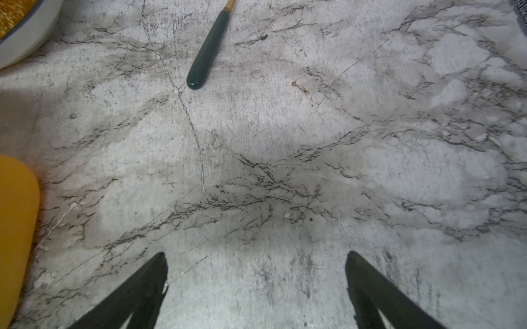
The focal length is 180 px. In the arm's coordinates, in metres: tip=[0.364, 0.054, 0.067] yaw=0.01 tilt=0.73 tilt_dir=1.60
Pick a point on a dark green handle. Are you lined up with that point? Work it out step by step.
Dark green handle: at (198, 72)
Spot straight below the gripper: (258, 246)
Offset right in the image ~ -0.058 m
Offset up in the image ~ 0.142 m
Image right, in the arm's axes = (cos(yaw), sin(yaw)) = (cos(0.01), sin(0.01)) = (1.000, 0.010)
Image up, in the arm's axes = (-sin(yaw), cos(yaw)) = (-0.010, 1.000)
Move = offset right * image right + offset up * image up = -0.058 * (1.000, 0.010) + 0.142 * (-0.010, 1.000) = (-0.059, 0.141) m
New position = tip + move = (0.364, 0.054) + (-0.059, 0.141) = (0.305, 0.195) m
Distance to move = sqrt((-0.059)**2 + 0.141**2) = 0.153 m
Lined up (within 0.02 m)? 0.153 >= 0.02, so no
